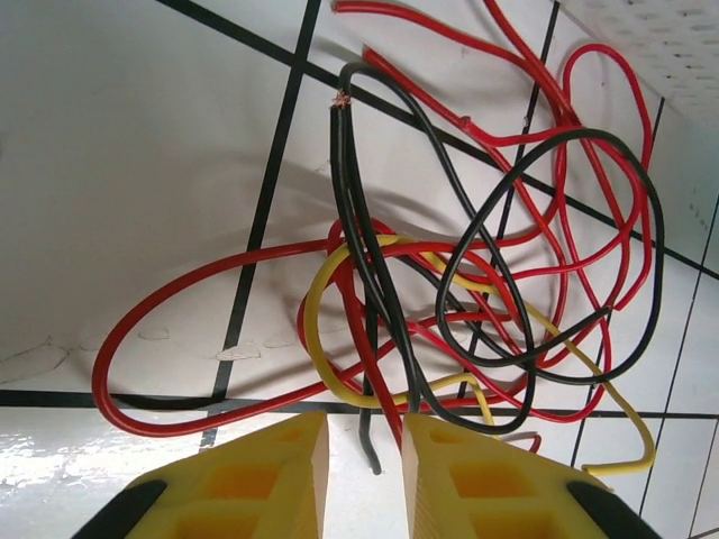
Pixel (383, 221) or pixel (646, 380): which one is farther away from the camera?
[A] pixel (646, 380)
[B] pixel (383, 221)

[A] pixel (646, 380)

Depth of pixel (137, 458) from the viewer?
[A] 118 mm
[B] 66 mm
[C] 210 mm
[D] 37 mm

[A] 118 mm

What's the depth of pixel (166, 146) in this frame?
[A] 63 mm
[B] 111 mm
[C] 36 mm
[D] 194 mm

[B] 111 mm

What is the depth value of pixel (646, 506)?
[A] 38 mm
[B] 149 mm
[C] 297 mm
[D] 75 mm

[C] 297 mm

